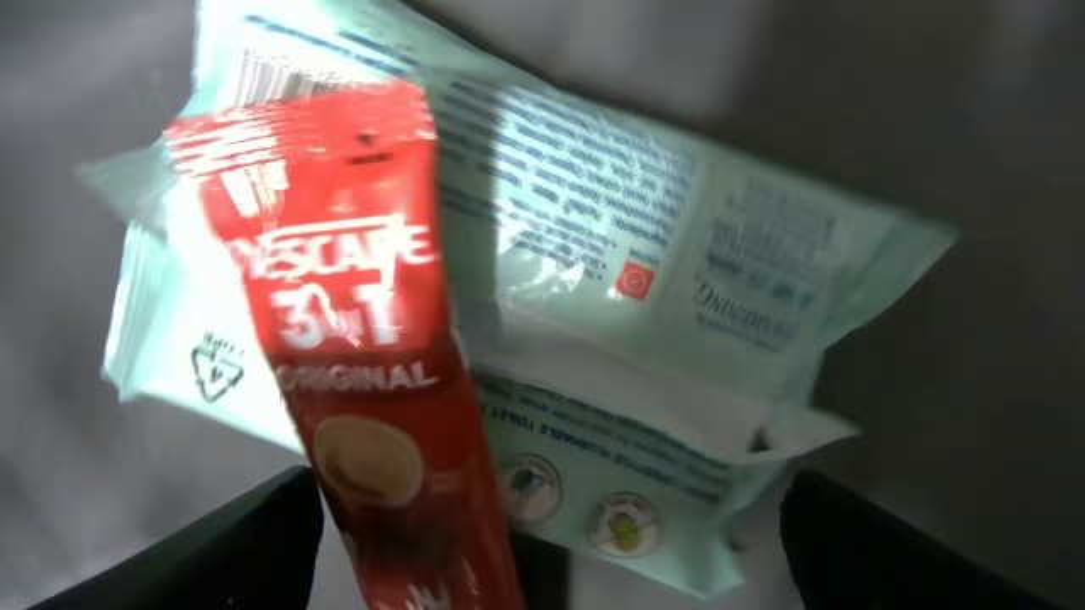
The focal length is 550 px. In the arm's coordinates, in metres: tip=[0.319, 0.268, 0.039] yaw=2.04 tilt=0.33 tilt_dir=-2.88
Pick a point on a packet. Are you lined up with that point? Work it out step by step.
Packet: at (665, 268)
Going straight down, the gripper lands at: (540, 491)
Error right in the image ~ 0.020 m
Error up in the image ~ 0.040 m
Image right, in the arm's axes = (cos(yaw), sin(yaw)) = (cos(2.04), sin(2.04)) = (-0.452, 0.892)
Image up, in the arm's axes = (-sin(yaw), cos(yaw)) = (-0.892, -0.452)
Move = error right * image right + error up * image up = 0.020 * (-0.452, 0.892) + 0.040 * (-0.892, -0.452) = (-0.045, 0.000) m
Goal = tip + move = (0.319, 0.268) + (-0.045, 0.000) = (0.274, 0.268) m
Distance to move = sqrt((-0.045)**2 + 0.000**2) = 0.045 m
Lined up (within 0.02 m)? 0.045 >= 0.02, so no
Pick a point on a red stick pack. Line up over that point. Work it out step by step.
Red stick pack: at (307, 170)
Going straight down, the gripper lands at: (540, 491)
Error right in the image ~ -0.033 m
Error up in the image ~ 0.054 m
Image right, in the arm's axes = (cos(yaw), sin(yaw)) = (cos(2.04), sin(2.04)) = (-0.452, 0.892)
Image up, in the arm's axes = (-sin(yaw), cos(yaw)) = (-0.892, -0.452)
Move = error right * image right + error up * image up = -0.033 * (-0.452, 0.892) + 0.054 * (-0.892, -0.452) = (-0.033, -0.054) m
Goal = tip + move = (0.319, 0.268) + (-0.033, -0.054) = (0.286, 0.214) m
Distance to move = sqrt((-0.033)**2 + (-0.054)**2) = 0.063 m
Lined up before moving (within 0.02 m)? 0.063 >= 0.02, so no
